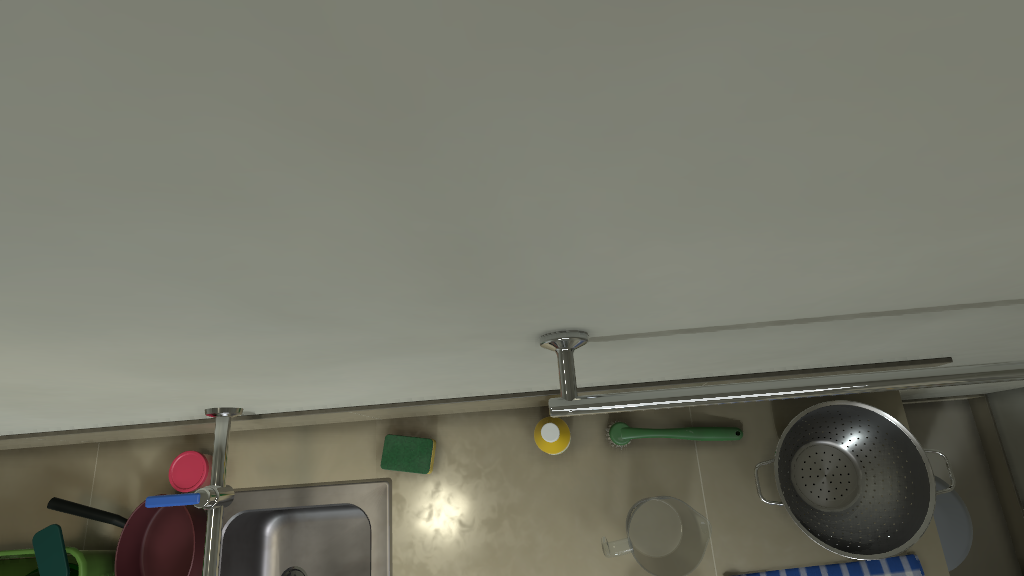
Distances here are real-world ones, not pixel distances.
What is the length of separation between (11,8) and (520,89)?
0.14 m

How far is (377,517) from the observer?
1.07 m

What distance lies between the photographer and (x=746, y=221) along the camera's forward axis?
1.020ft

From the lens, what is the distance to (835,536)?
930 mm

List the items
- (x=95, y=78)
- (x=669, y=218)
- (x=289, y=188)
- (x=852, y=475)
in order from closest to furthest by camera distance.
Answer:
(x=95, y=78) → (x=289, y=188) → (x=669, y=218) → (x=852, y=475)

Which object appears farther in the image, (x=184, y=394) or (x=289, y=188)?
(x=184, y=394)

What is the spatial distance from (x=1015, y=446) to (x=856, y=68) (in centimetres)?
206.9

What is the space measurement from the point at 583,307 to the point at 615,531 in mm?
717

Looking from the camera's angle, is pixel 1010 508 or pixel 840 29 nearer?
pixel 840 29

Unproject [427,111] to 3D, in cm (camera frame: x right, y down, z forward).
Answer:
(-2.9, -6.1, 19.7)

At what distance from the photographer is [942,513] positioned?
4.588ft

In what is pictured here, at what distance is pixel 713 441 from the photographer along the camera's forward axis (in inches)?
41.36

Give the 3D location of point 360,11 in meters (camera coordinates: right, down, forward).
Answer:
(-0.041, -0.075, 0.153)

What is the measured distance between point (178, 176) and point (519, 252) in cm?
17.5

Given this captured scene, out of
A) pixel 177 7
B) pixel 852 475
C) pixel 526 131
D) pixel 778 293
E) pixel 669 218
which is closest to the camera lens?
pixel 177 7

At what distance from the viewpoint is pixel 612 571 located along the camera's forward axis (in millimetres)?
1004

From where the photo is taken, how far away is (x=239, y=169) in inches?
8.84

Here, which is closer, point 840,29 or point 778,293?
point 840,29

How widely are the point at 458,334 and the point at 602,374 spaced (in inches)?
14.09

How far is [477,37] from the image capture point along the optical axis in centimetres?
16.5

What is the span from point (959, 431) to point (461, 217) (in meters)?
2.15

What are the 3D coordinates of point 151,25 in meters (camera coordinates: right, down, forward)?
(-0.097, -0.071, 0.153)

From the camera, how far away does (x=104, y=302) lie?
36.6 centimetres
